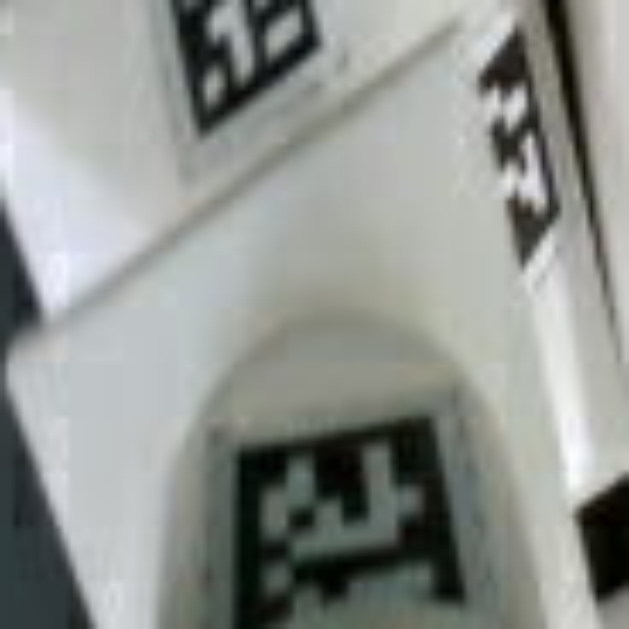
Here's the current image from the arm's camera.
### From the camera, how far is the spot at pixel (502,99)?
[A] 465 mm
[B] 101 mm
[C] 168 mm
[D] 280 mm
C

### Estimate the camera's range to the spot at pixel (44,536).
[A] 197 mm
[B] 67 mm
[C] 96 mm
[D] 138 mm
A

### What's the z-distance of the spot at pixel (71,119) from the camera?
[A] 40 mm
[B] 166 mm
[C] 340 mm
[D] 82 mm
B

